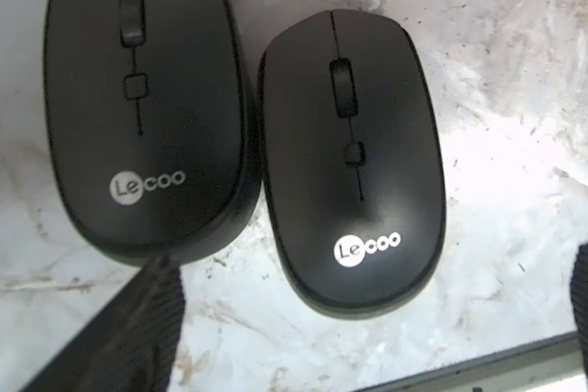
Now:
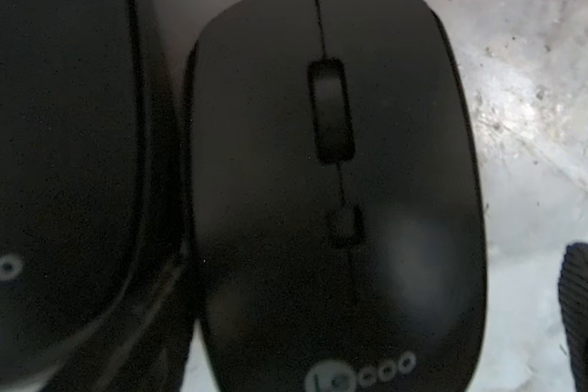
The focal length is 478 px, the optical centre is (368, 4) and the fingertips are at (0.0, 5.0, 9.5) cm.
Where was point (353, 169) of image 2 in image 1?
[357, 121]
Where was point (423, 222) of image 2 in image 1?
[401, 153]
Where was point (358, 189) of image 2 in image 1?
[361, 133]
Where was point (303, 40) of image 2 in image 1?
[326, 48]
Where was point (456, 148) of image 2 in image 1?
[422, 110]
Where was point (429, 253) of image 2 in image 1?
[406, 171]
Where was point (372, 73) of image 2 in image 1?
[368, 67]
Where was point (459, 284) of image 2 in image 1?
[426, 191]
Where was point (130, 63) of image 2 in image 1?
[234, 68]
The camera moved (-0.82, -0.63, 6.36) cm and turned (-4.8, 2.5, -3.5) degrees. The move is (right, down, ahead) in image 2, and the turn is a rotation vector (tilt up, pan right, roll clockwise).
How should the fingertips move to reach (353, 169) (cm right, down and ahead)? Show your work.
Same point in image 1: (357, 121)
Lens distortion: small
With the camera's turn undone = (357, 121) rotated by (4.8, -2.5, 3.5) degrees = (331, 78)
Shift in y = 78 − 169 = -91 px
Pixels from centre = 78 − 4 = 74 px
Depth = (focal length × move down − pixels from centre × move ahead) ÷ shift = (478 × (-0.63) − 74 × 6.36) ÷ (-91) = (-301.14 − 470.64) ÷ (-91) = -771.78 ÷ (-91) = 8.5 cm
Right of the camera ≈ -0.3 cm
Down from the camera ≈ 2.7 cm
From the fingertips = (right, down, depth) − fingertips = (-0.3, 2.7, 8.5) − (0.0, 5.0, 9.5) = (-0.3, -2.3, -1.0) cm
If I closed now, would that point be between the fingertips? no
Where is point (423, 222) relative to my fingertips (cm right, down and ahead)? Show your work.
Same point in image 1: (401, 153)
Lens distortion: small
With the camera's turn undone = (401, 153) rotated by (4.8, -2.5, 3.5) degrees = (372, 111)
Shift in y = 111 − 222 = -111 px
Pixels from centre = 111 − 4 = 107 px
Depth = (focal length × move down − pixels from centre × move ahead) ÷ shift = (478 × (-0.63) − 107 × 6.36) ÷ (-111) = (-301.14 − 680.52) ÷ (-111) = -981.66 ÷ (-111) = 8.8 cm
Right of the camera ≈ 1.0 cm
Down from the camera ≈ 3.8 cm
From the fingertips = (right, down, depth) − fingertips = (1.0, 3.8, 8.8) − (0.0, 5.0, 9.5) = (1.0, -1.2, -0.7) cm
If I closed now, would that point be between the fingertips? maybe
